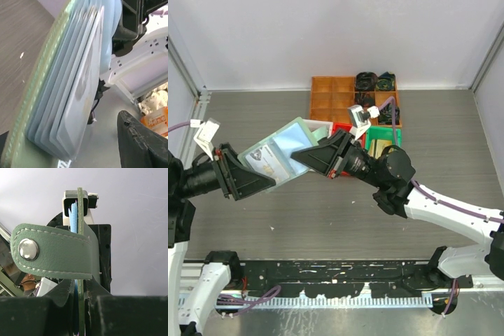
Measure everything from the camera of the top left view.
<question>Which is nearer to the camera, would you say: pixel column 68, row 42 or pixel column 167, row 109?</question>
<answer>pixel column 68, row 42</answer>
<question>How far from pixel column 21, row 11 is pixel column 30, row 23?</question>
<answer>approximately 4.7 cm</answer>
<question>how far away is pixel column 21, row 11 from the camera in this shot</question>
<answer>approximately 77.1 cm</answer>
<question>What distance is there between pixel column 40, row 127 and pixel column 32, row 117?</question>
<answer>approximately 0.4 cm</answer>
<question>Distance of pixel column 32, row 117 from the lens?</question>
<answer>approximately 7.5 cm</answer>
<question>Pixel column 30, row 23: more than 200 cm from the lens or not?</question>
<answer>no</answer>
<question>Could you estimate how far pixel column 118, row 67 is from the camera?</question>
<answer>approximately 59.2 cm</answer>
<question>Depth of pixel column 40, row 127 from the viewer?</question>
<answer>approximately 7.5 cm</answer>
